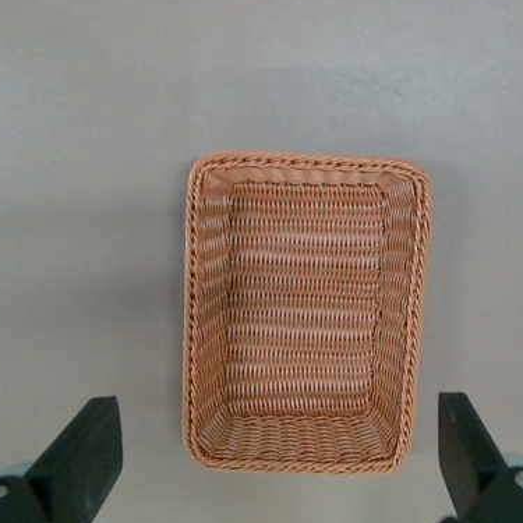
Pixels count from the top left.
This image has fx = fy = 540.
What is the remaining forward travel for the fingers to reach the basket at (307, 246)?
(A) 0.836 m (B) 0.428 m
(B)
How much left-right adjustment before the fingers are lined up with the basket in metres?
0.006 m right
